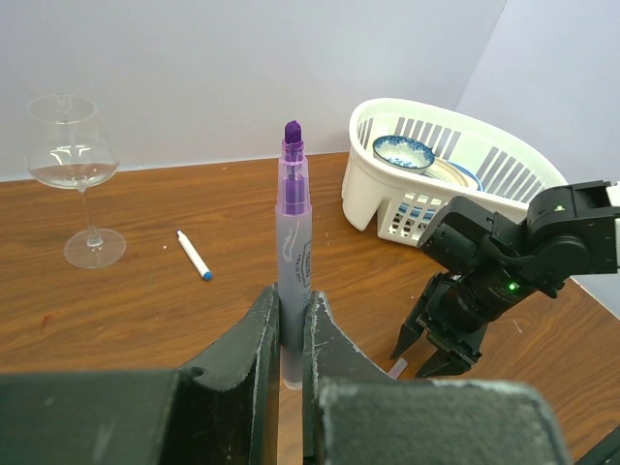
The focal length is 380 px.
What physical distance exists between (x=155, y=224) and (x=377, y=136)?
0.481 meters

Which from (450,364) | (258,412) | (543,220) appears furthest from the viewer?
(450,364)

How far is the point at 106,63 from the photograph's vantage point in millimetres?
564

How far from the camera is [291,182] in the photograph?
0.104 m

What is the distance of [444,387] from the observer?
0.108ft

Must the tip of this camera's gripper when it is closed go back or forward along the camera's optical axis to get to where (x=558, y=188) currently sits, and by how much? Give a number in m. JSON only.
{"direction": "forward", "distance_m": 0.203}

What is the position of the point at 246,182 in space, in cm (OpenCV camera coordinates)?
(-13.5, -10.3, 73.4)

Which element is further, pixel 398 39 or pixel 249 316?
pixel 398 39

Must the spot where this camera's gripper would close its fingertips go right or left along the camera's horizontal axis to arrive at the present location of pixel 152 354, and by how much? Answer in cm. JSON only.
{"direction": "left", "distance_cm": 18.7}

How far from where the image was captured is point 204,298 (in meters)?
0.521

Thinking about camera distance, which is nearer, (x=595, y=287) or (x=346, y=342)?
(x=346, y=342)

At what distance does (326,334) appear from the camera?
0.316 feet

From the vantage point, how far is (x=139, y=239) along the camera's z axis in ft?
1.875

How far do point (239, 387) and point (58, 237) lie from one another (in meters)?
0.605

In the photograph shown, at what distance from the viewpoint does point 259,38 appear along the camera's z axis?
643 millimetres

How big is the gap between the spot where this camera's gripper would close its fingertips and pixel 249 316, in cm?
4.1

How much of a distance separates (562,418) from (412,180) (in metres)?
0.387

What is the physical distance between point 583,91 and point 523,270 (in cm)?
59.7

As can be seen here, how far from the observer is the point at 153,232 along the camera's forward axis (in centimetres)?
59.0

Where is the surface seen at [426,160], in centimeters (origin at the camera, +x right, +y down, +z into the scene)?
(21.2, -14.5, 72.3)

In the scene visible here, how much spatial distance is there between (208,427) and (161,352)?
18.02 inches

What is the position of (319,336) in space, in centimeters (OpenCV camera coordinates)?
(0.1, 2.5, 9.5)

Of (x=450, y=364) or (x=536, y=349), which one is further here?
(x=536, y=349)

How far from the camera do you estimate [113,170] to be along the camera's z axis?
465 millimetres

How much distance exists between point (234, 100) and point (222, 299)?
38.3 centimetres

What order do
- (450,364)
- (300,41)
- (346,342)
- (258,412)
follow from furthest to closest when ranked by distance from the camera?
(300,41), (450,364), (346,342), (258,412)

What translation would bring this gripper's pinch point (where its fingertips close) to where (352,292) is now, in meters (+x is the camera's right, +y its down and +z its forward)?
(0.064, 0.063, 0.441)
